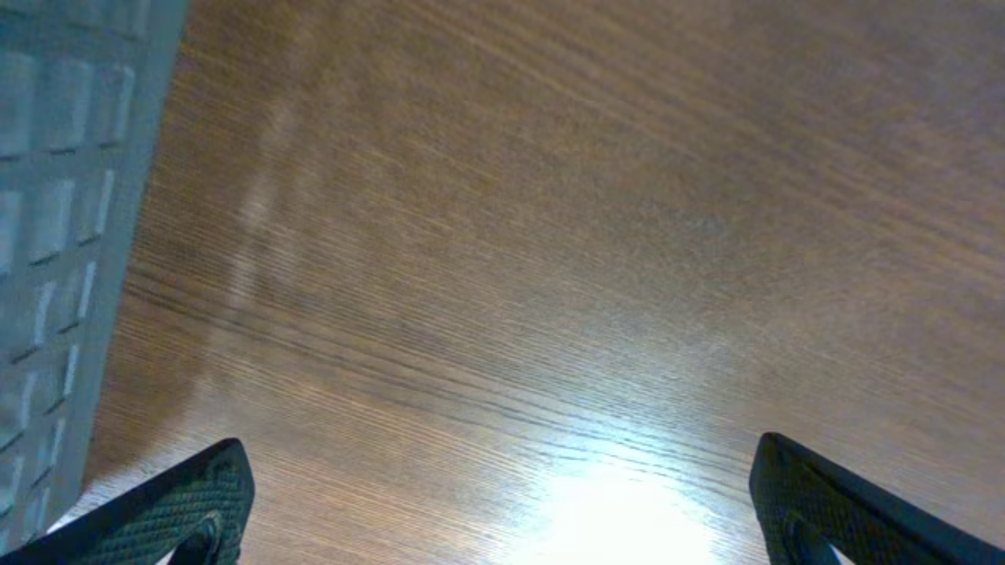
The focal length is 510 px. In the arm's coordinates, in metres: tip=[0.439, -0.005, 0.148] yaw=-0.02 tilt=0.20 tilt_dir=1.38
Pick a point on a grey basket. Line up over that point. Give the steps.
Grey basket: at (85, 47)
Where the gripper would land: (492, 270)
Offset right in the image ≈ -0.118 m
Offset up in the image ≈ 0.084 m
Image right, in the arm's axes = (cos(yaw), sin(yaw)) = (cos(-0.02), sin(-0.02)) = (1.000, -0.020)
Image up, in the arm's axes = (-sin(yaw), cos(yaw)) = (0.020, 1.000)
Move = offset right * image right + offset up * image up = -0.118 * (1.000, -0.020) + 0.084 * (0.020, 1.000) = (-0.116, 0.086) m
Target = tip + move = (0.439, -0.005) + (-0.116, 0.086) = (0.323, 0.081) m
Distance to move = sqrt((-0.116)^2 + 0.086^2) = 0.144 m
Lined up before the move (within 0.02 m)? 0.144 >= 0.02, so no
